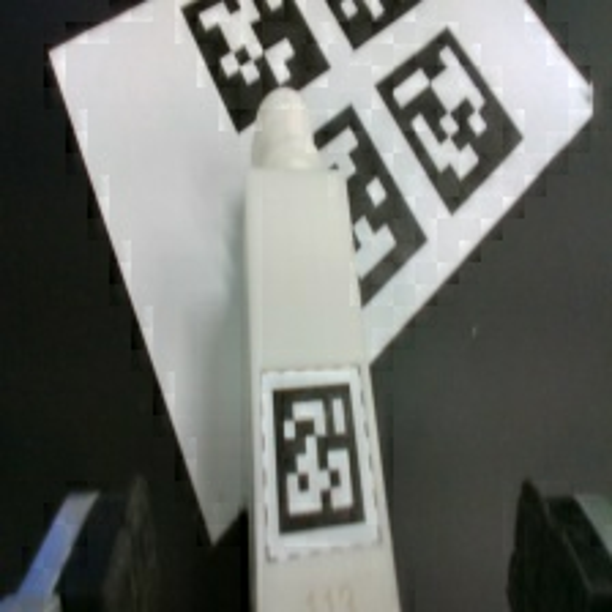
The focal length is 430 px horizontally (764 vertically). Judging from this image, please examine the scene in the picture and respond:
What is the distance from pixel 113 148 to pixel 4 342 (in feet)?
0.175

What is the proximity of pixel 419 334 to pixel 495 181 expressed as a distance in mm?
61

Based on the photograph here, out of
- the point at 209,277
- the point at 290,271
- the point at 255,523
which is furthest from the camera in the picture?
the point at 209,277

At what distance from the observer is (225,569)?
12.0 cm

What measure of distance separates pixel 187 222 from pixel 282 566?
0.089m

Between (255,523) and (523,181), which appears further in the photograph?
(523,181)

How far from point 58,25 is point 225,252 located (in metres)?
0.096

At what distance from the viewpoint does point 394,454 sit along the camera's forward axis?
137 mm

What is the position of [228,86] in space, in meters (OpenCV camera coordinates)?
(-0.034, -0.051, 0.181)

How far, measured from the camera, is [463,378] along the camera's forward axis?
0.491 ft

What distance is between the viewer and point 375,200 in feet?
0.561

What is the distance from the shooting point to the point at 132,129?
16.7 cm

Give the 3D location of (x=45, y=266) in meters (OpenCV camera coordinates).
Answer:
(-0.088, -0.006, 0.143)

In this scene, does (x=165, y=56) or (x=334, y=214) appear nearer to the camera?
(x=334, y=214)

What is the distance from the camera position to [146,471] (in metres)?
0.126

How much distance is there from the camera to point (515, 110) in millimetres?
199

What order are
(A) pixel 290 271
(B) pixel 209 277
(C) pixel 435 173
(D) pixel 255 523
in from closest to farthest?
1. (D) pixel 255 523
2. (A) pixel 290 271
3. (B) pixel 209 277
4. (C) pixel 435 173

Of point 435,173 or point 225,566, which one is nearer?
point 225,566

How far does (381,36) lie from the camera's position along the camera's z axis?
8.04 inches

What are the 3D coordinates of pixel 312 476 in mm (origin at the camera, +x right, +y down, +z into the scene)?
(1, 23, 99)

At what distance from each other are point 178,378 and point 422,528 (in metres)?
0.079

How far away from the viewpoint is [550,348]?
0.159 meters

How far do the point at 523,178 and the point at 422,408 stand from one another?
8.5 centimetres
